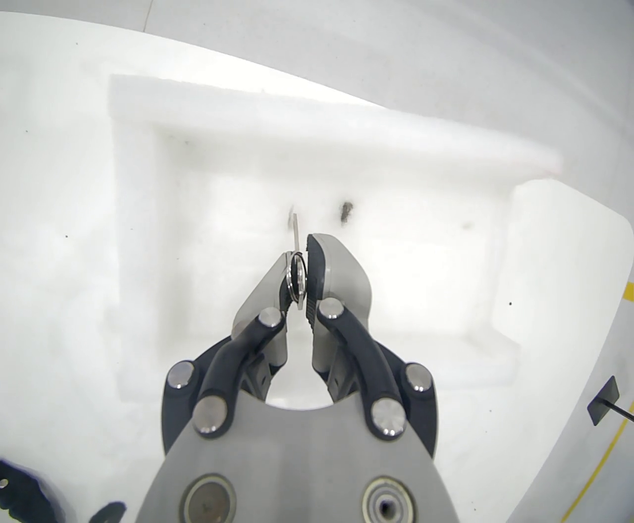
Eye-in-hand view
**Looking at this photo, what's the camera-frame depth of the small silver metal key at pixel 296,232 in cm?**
16 centimetres

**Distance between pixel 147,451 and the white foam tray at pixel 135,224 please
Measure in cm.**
19 centimetres

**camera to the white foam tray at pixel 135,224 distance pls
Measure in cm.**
15 centimetres

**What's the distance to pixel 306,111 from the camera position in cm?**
13 centimetres

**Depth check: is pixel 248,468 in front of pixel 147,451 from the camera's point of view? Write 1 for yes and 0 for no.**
1

